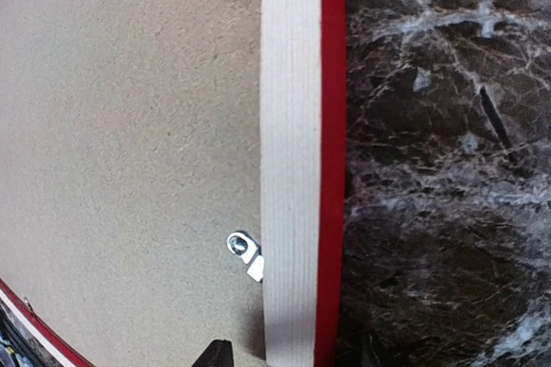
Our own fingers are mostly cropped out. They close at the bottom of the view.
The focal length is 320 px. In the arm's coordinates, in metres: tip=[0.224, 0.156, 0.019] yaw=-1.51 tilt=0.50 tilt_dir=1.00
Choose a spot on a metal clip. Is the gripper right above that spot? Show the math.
Metal clip: pixel (242, 246)
Spot straight below the gripper: (295, 355)
Gap right in the picture ≈ -0.021 m
Gap up in the picture ≈ 0.032 m
Picture right, in the arm's axes = (cos(yaw), sin(yaw)) = (cos(-1.51), sin(-1.51)) = (0.061, -0.998)
Picture up, in the arm's axes = (-sin(yaw), cos(yaw)) = (0.998, 0.061)
Move = gap right × picture right + gap up × picture up = -0.021 × (0.061, -0.998) + 0.032 × (0.998, 0.061) = (0.031, 0.023) m
New position = tip + move = (0.224, 0.156) + (0.031, 0.023) = (0.255, 0.179) m
Distance to move = √(0.031² + 0.023²) = 0.039 m
Lined up (within 0.02 m)? 0.039 ≥ 0.02, so no
